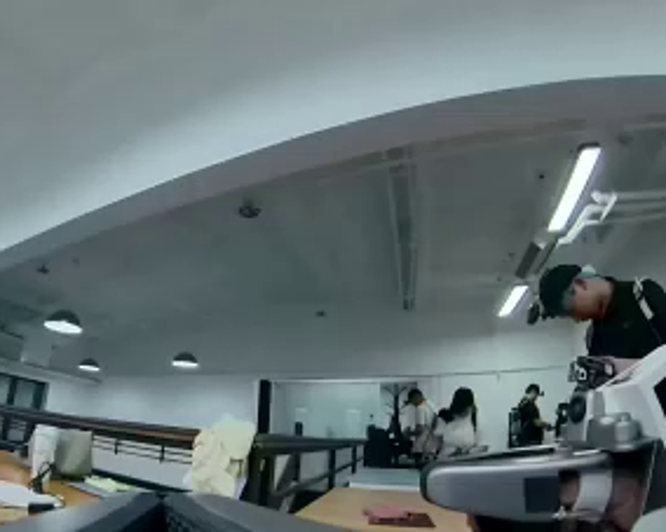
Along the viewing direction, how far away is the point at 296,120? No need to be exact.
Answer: 154 centimeters.
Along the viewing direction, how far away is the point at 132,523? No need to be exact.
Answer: 7 centimeters.
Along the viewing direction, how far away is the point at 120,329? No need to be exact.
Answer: 526 centimeters.
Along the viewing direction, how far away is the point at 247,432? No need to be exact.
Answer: 104 centimeters.
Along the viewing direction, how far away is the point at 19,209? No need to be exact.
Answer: 198 centimeters.
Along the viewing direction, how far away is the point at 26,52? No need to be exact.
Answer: 191 centimeters.
